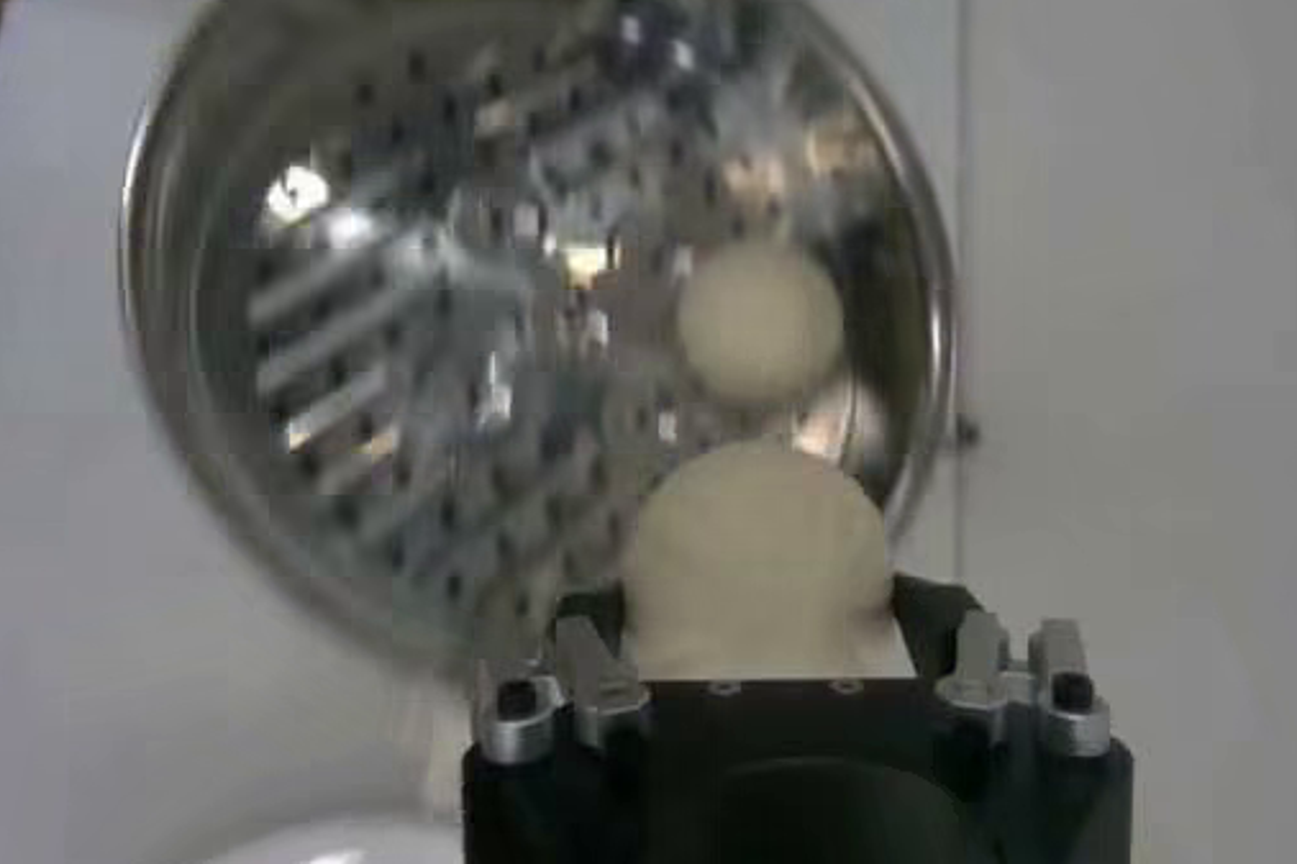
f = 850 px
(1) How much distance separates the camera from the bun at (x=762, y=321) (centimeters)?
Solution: 36.0
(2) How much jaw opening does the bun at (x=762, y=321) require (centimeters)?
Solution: 7.0
